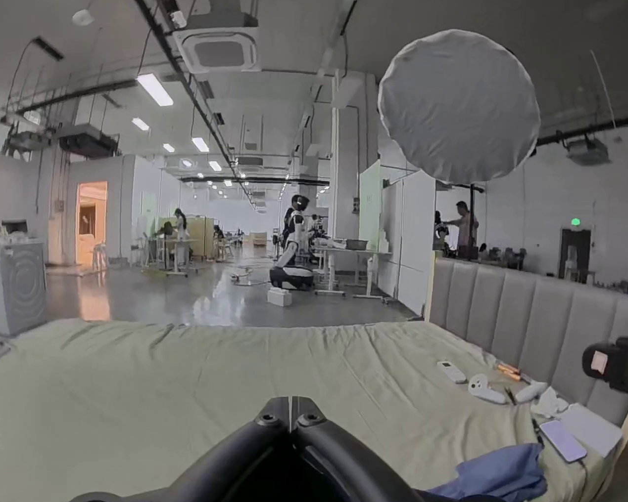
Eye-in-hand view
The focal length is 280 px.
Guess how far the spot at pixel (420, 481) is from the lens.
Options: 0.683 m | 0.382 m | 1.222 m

0.382 m

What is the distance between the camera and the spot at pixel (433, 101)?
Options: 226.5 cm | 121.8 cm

121.8 cm

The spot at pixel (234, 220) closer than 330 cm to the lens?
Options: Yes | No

No

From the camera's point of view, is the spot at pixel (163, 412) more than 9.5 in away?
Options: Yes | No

Yes

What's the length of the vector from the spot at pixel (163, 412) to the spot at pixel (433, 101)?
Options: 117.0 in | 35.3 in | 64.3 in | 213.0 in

64.3 in

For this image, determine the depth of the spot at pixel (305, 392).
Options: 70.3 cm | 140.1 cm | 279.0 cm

70.3 cm

